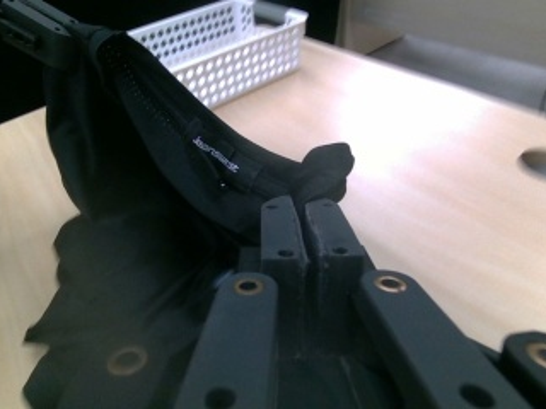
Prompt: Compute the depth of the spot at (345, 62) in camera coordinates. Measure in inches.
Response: Roughly 21.5 in.

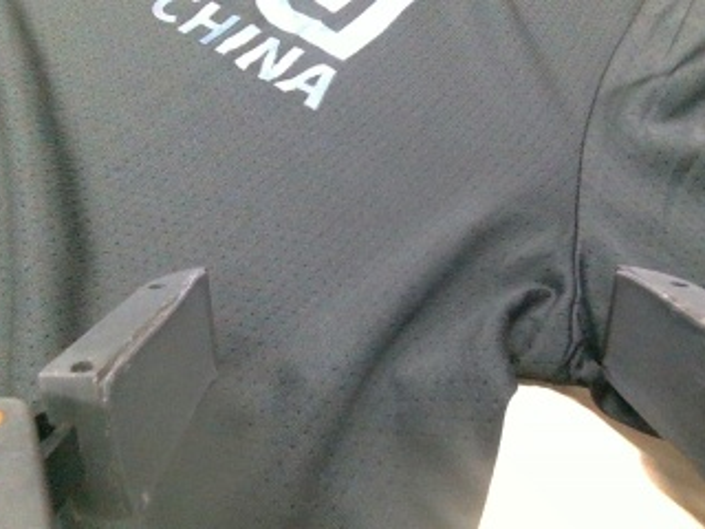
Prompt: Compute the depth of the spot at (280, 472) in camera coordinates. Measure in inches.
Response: Roughly 3.6 in.

